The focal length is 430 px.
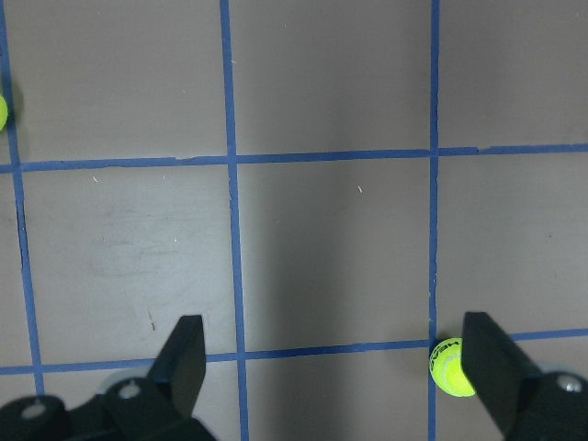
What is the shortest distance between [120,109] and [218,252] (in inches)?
7.53

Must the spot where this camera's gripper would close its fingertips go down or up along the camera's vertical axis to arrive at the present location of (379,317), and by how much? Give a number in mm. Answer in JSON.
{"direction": "down", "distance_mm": 83}

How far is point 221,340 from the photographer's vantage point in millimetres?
516

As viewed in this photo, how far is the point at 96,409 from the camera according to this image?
9.6 centimetres

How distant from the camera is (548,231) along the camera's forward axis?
535 millimetres

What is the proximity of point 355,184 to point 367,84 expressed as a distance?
11.4 cm

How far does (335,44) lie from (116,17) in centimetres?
24.0

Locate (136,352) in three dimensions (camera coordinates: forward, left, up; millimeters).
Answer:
(510, 196, -159)

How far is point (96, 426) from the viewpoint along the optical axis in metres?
0.095

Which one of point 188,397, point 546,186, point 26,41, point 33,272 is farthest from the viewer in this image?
point 546,186

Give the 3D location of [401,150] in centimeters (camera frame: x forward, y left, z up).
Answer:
(50.6, -11.7, 8.1)

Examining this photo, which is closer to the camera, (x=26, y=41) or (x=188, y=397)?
(x=188, y=397)

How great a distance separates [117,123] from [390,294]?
1.229ft

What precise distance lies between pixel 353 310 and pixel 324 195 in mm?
146

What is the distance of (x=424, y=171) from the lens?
512 millimetres

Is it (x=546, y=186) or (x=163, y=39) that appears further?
(x=546, y=186)

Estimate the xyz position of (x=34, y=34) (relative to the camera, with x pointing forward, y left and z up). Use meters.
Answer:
(0.457, 0.285, 0.197)

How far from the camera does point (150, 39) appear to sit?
1.533ft

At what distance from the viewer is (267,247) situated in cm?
50.7

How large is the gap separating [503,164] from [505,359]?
0.461m

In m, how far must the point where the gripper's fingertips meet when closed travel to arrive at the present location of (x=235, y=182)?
0.356

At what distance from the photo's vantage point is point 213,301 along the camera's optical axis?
510 mm

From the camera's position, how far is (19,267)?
0.486 meters

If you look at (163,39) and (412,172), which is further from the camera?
(412,172)

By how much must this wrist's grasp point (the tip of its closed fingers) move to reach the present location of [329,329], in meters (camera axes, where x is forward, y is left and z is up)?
(0.367, -0.023, -0.097)

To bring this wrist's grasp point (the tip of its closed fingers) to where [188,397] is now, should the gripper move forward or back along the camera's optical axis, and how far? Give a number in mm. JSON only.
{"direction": "back", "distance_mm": 34}

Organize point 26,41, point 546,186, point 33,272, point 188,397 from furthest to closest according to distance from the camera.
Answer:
point 546,186 > point 33,272 > point 26,41 > point 188,397
